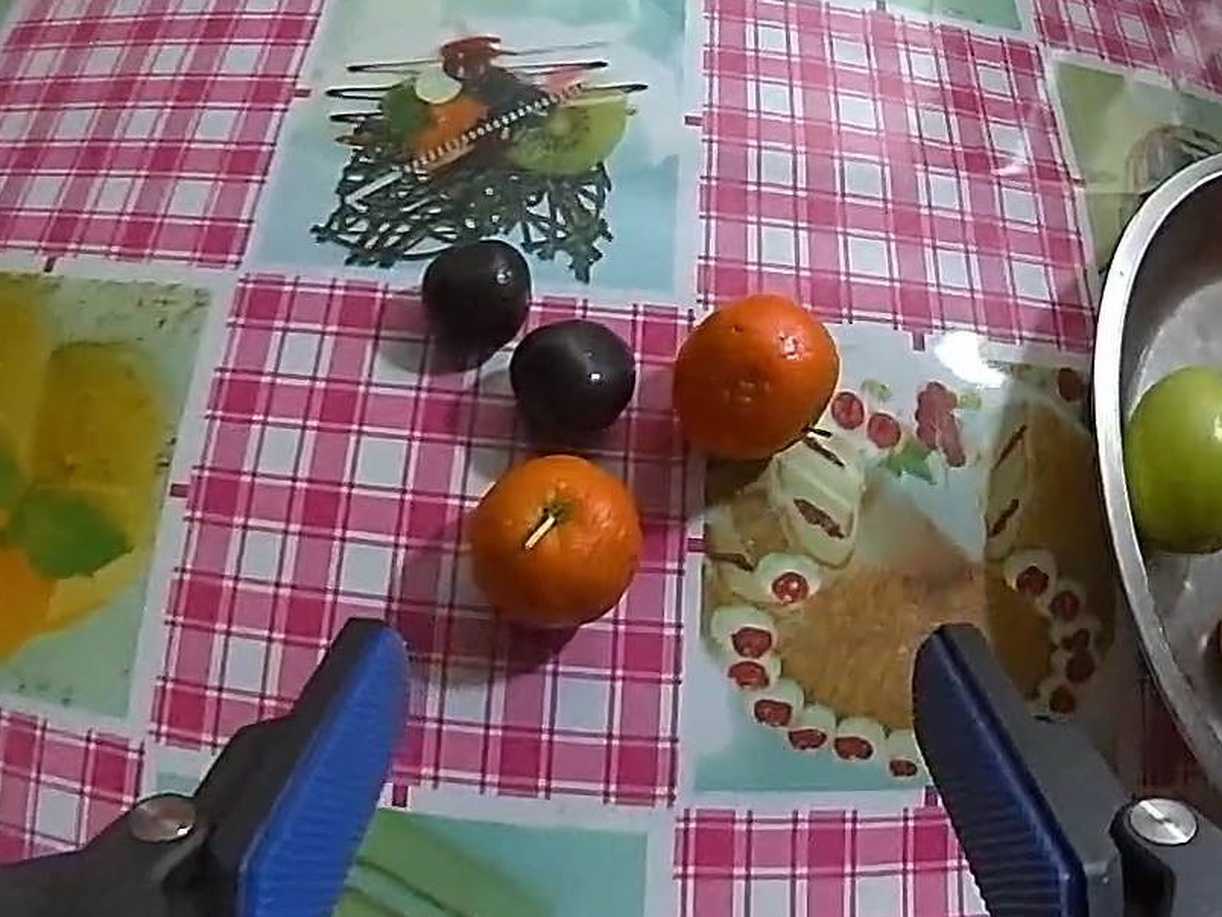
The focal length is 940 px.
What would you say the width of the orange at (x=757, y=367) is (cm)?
3.9 cm.
